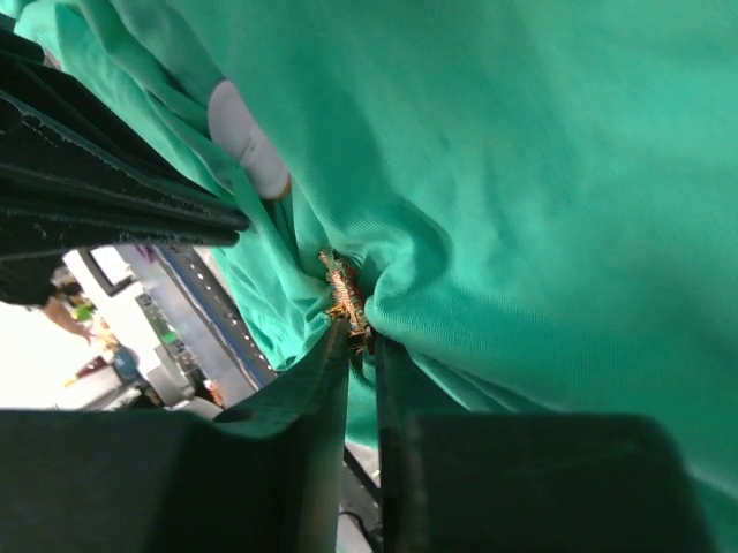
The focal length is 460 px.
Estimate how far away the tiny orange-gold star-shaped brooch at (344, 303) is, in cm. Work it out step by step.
Actual span ≈ 4.2 cm
Opposite edges: (333, 252), (360, 371)
Apparent span = √((360 - 333)² + (371 - 252)²) = 122 px
Depth = focal length × actual span / apparent span = 460 × 4.2 / 122 = 15.8 cm
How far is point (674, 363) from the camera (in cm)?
8.6
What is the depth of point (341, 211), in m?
0.127
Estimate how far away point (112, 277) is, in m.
1.376
